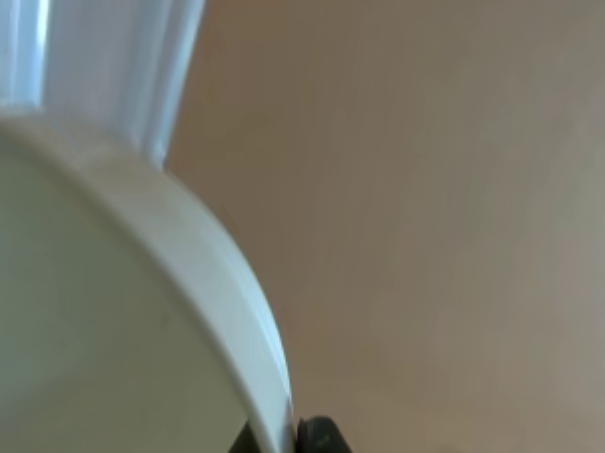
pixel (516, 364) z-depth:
0.794 meters
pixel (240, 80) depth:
0.622 meters
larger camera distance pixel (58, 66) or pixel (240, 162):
pixel (240, 162)
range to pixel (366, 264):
0.734 meters
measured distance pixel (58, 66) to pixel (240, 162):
0.323 meters
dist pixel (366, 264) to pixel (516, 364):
0.233 meters
